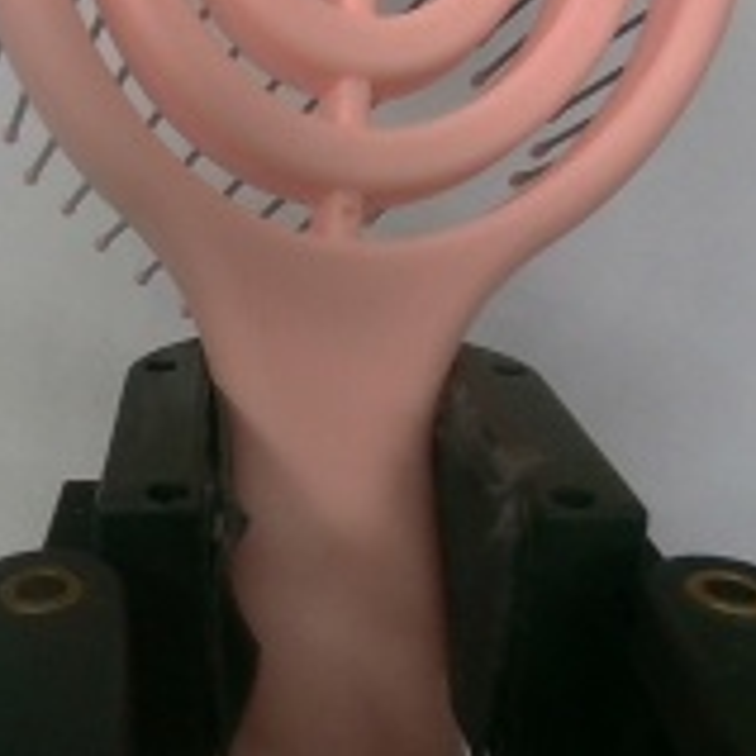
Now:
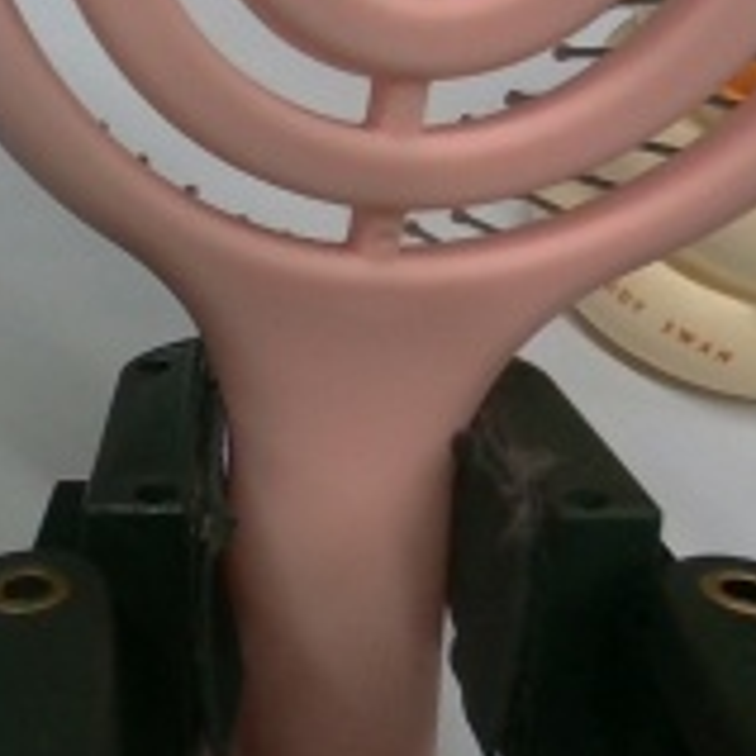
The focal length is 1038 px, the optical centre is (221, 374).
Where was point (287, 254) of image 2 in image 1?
moved
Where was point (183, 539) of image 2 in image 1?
on the gripper
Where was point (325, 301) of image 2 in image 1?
moved
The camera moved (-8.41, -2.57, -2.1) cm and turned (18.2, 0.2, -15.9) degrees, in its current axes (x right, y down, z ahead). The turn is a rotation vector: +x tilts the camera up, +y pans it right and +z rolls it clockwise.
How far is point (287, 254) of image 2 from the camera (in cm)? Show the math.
In image 1: it moved, so can't triangulate
Depth ~ 7.9 cm
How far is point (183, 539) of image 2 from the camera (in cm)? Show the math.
In image 1: it moves with the camera, so can't triangulate
Depth ~ 7.5 cm
